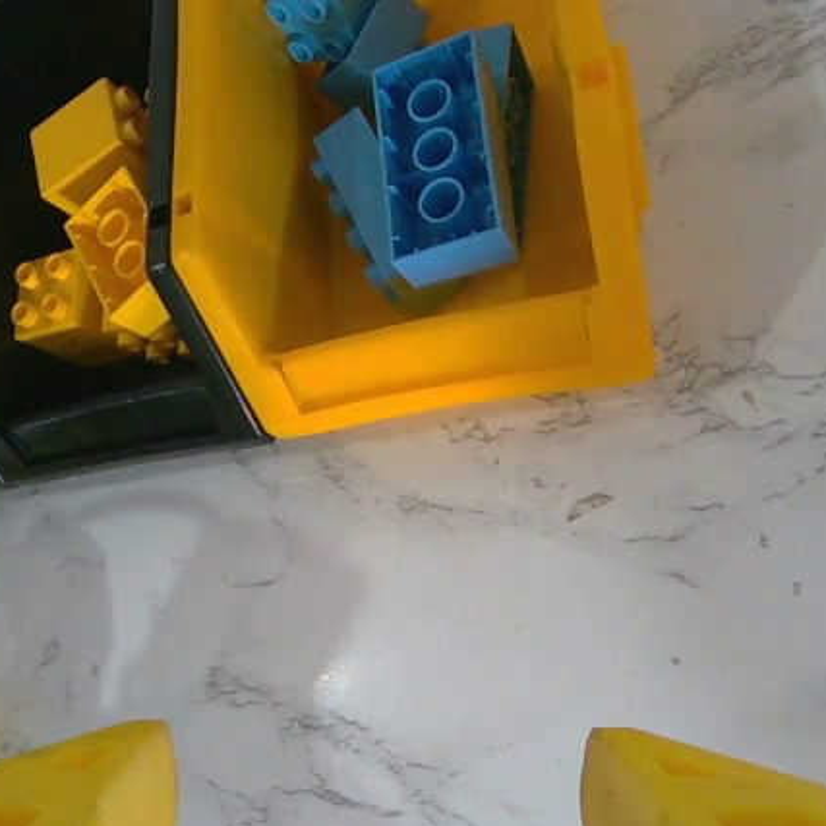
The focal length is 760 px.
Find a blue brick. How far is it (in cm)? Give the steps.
Position in the image: (438, 107)
Edges: (432, 47), (457, 277)
Span in pixels = √((457 − 432)² + (277 − 47)²) = 231 px
Physical span ≈ 6.7 cm
Depth = focal length × physical span ÷ span in pixels = 760 × 6.7 ÷ 231 = 22.0 cm
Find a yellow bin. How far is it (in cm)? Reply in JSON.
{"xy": [322, 353], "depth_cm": 22.6}
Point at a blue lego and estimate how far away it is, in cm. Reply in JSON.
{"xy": [395, 29], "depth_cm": 25.6}
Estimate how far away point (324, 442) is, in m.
0.274
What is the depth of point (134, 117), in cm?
27.1
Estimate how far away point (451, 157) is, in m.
0.205
